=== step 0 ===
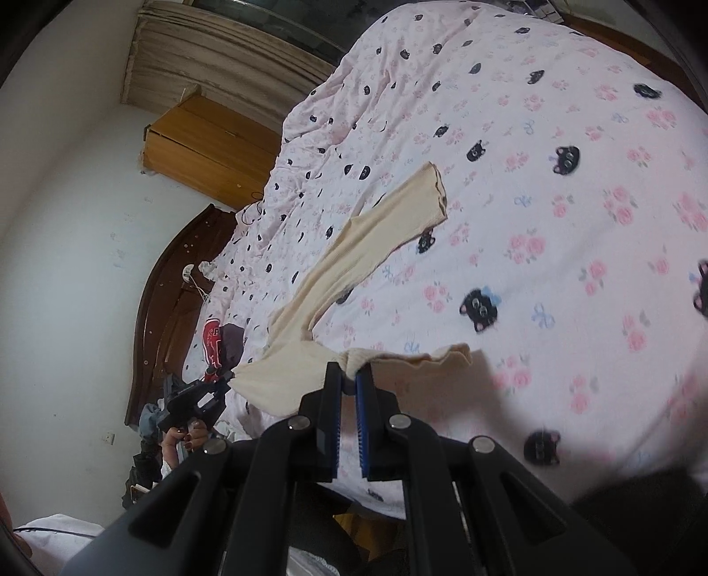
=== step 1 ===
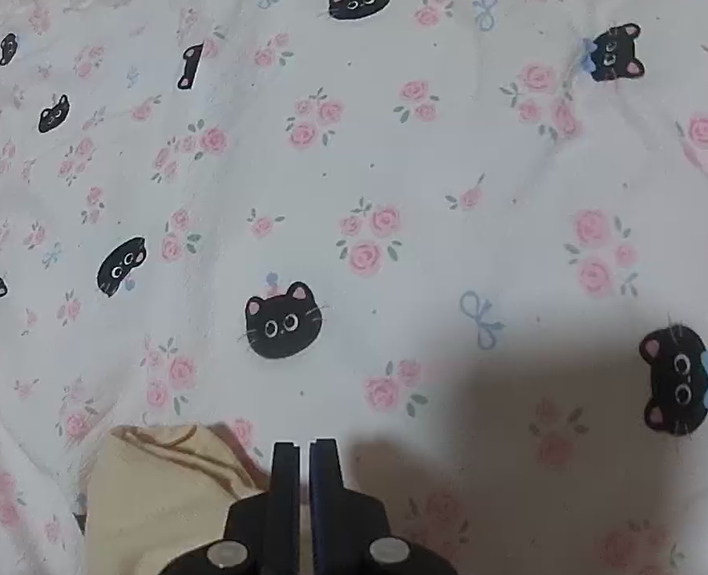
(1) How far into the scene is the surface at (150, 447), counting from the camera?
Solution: Approximately 6.4 inches.
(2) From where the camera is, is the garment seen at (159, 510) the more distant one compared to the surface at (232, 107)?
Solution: No.
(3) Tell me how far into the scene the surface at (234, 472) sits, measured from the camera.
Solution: It's 6.2 inches away.
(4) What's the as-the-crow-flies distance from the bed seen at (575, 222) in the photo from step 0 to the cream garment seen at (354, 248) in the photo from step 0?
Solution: Best guess: 12.8 inches.
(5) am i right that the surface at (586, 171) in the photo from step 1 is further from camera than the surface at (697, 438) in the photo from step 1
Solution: Yes.
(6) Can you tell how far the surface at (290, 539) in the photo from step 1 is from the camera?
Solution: Around 3.3 inches.
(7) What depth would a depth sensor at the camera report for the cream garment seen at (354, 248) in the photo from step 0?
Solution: Its depth is about 16.6 inches.
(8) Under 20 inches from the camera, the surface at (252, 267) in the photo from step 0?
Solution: No.
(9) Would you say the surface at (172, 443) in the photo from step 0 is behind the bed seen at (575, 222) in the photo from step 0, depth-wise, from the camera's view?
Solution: Yes.
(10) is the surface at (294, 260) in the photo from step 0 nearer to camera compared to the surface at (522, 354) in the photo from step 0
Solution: No.
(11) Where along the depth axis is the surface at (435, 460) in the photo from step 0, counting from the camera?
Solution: Its depth is about 2.4 inches.
